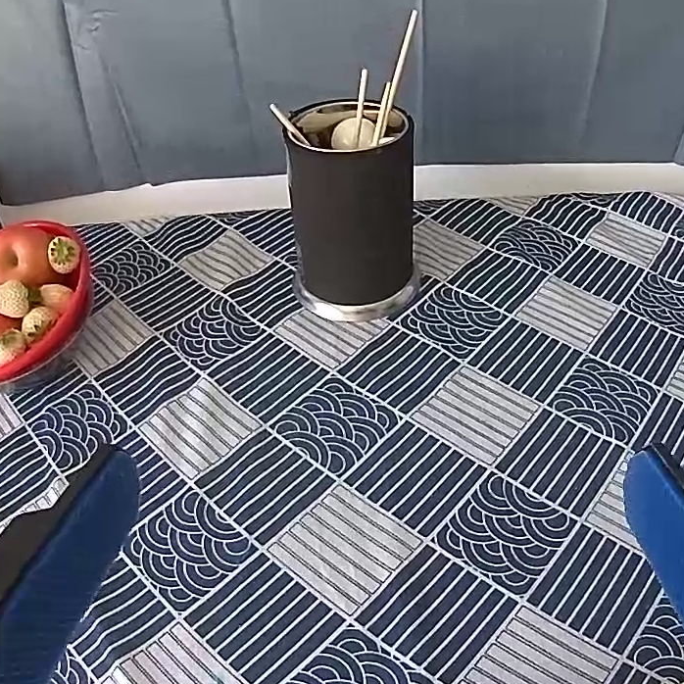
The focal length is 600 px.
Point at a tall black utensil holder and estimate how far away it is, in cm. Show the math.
Pixel: (350, 202)
Endpoints: (293, 222), (411, 211)
Span in the image = √((411 - 293)² + (222 - 211)²) = 119 px
Real span ≈ 9.8 cm
Depth = focal length × real span / span in the image = 600 × 9.8 / 119 = 49.4 cm
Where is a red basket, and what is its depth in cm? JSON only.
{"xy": [50, 343], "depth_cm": 42.2}
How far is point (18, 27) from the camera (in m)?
0.57
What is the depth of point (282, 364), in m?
0.49
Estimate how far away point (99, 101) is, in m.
0.64
